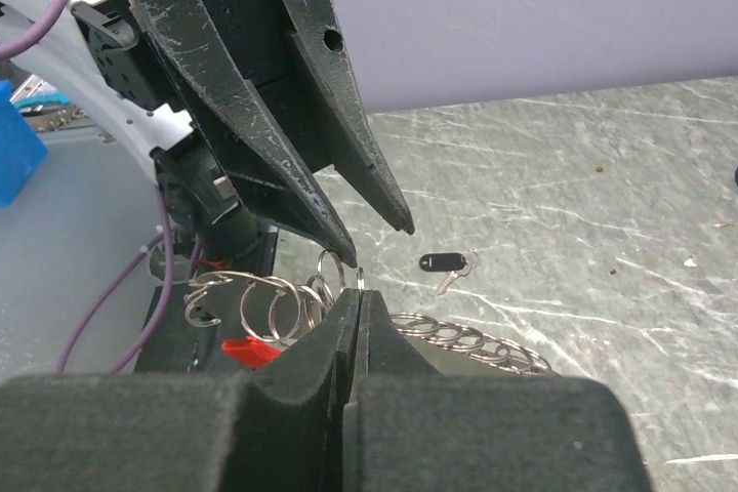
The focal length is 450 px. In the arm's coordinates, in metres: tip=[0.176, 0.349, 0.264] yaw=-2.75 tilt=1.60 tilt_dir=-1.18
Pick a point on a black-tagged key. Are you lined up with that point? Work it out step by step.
Black-tagged key: at (436, 261)
Spot straight below the gripper: (404, 490)
Gap right in the image ≈ 0.041 m
Gap up in the image ≈ 0.219 m
Image right, in the arm's axes = (cos(yaw), sin(yaw)) = (cos(-2.75), sin(-2.75)) = (-0.924, -0.382)
Image up, in the arm's axes = (-sin(yaw), cos(yaw)) = (0.382, -0.924)
Move = gap right × image right + gap up × image up = 0.041 × (-0.924, -0.382) + 0.219 × (0.382, -0.924) = (0.046, -0.218) m
New position = tip + move = (0.176, 0.349) + (0.046, -0.218) = (0.222, 0.131) m
Distance to move = √(0.046² + (-0.218)²) = 0.223 m
Lined up (within 0.02 m)? 0.223 ≥ 0.02, so no
